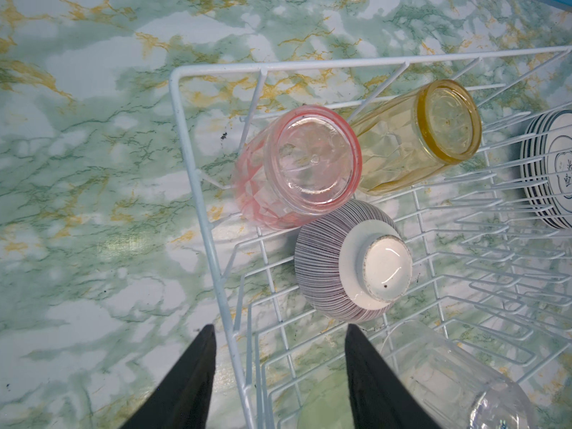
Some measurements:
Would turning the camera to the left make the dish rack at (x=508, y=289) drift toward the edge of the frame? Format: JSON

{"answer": "yes"}

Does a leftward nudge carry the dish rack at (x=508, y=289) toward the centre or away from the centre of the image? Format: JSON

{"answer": "toward the centre"}

